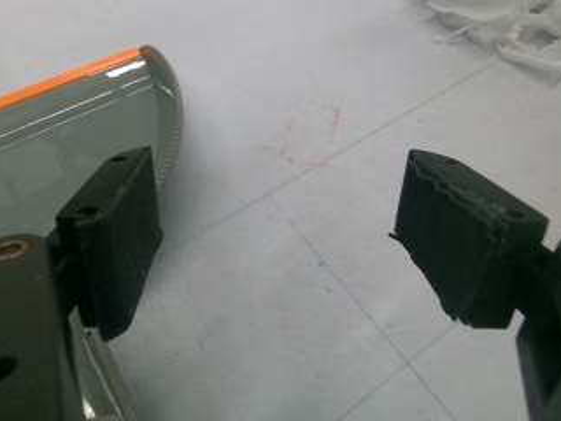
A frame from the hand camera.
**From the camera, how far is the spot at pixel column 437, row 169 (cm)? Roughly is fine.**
It's 9 centimeters away.

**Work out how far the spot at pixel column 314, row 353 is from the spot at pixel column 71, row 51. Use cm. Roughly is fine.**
Close to 23 centimeters.

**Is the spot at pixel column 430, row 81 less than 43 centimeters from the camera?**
Yes

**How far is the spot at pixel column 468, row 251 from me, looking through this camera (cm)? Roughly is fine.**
Somewhere near 8 centimeters.

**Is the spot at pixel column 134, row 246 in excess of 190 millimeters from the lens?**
No

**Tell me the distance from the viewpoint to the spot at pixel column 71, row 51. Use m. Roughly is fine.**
Depth: 0.23 meters.

